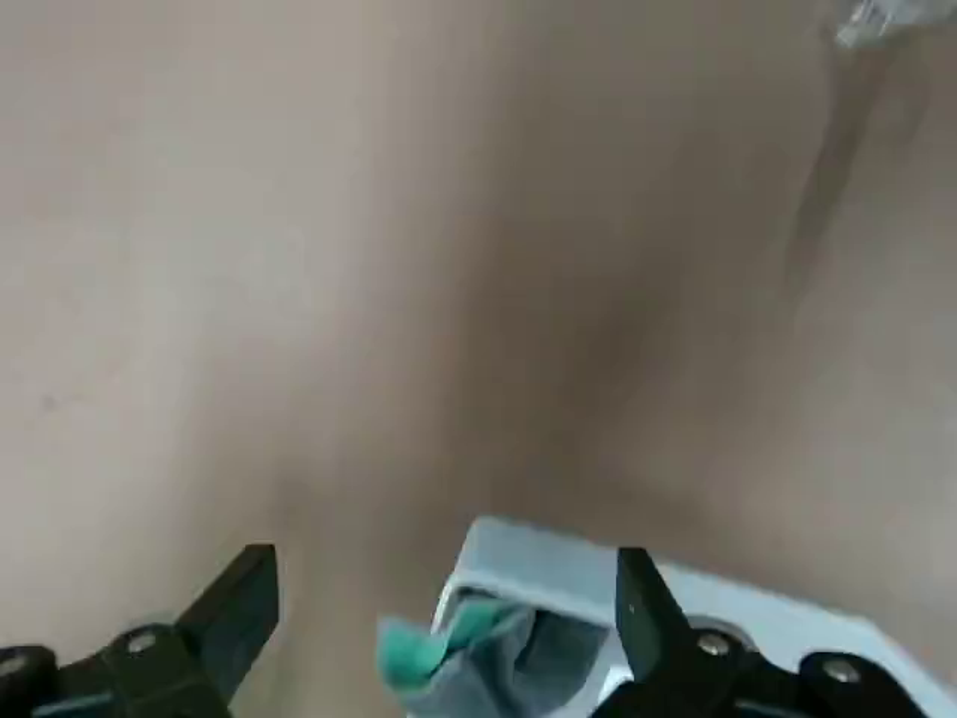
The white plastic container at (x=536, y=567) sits 388 millimeters from the camera.
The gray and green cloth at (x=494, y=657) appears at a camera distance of 369 millimeters.
